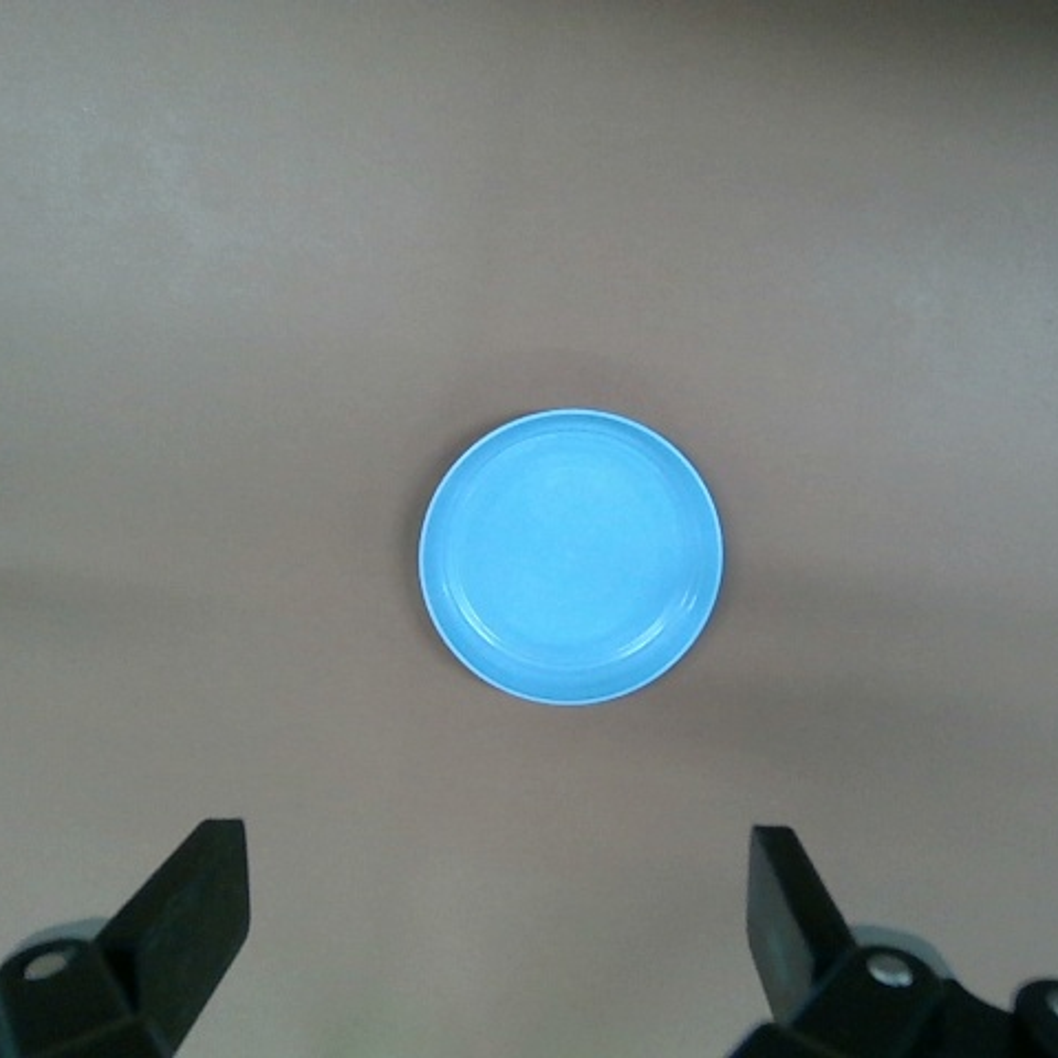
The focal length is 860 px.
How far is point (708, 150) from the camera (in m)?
0.531
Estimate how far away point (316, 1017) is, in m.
0.635
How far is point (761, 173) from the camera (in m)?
0.535
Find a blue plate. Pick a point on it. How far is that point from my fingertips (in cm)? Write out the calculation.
Where the fingertips would meet: pixel (506, 843), depth ≈ 16.4 cm
Blue plate: pixel (569, 538), depth ≈ 56.8 cm
Forward = object depth - fingertip depth = 56.8 - 16.4 = 40.4 cm
Right of the fingertips ≈ 1.5 cm
Down from the fingertips ≈ -5.5 cm
Distance = √(forward² + right² + down²) = √(40.4² + 1.5² + (-5.5)²) = 40.8 cm
